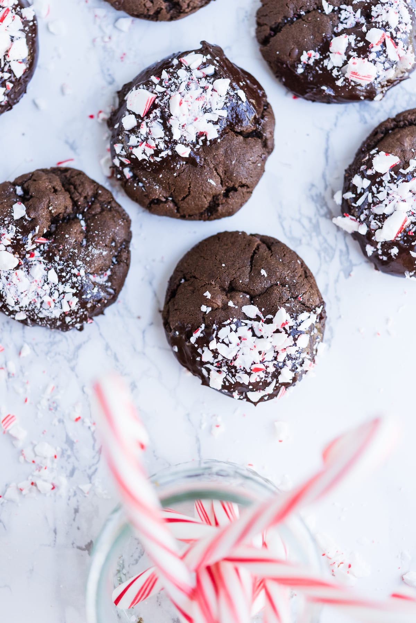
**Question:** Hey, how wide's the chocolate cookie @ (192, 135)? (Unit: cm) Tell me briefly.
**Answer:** The chocolate cookie @ (192, 135) is roughly 6.7 cm across.

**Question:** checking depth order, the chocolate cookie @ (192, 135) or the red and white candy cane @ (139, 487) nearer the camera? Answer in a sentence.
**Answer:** Between the red and white candy cane @ (139, 487) and the chocolate cookie @ (192, 135), the nearer to the camera turns out to be the red and white candy cane.

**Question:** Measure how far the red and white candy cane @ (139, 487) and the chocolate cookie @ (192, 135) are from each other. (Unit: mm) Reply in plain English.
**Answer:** Straight-line distance, the red and white candy cane @ (139, 487) to the chocolate cookie @ (192, 135): 156 mm.

